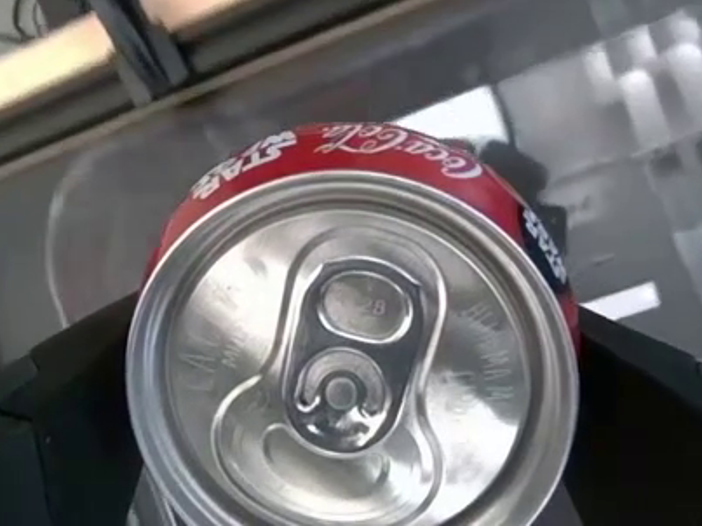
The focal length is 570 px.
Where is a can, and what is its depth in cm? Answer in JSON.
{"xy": [352, 392], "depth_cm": 7.9}
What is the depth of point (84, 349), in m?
0.075
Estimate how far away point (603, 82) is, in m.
0.200
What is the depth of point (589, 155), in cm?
20.4
